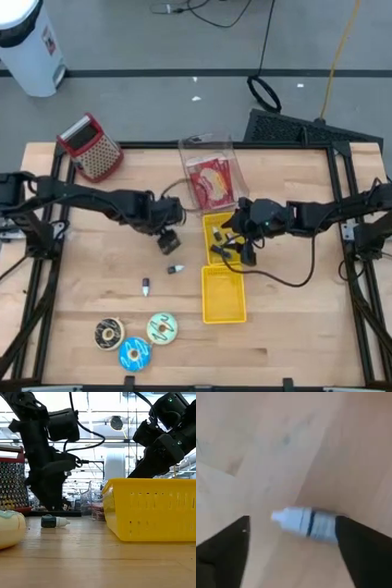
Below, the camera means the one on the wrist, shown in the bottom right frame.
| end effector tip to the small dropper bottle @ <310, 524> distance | 19 mm. |
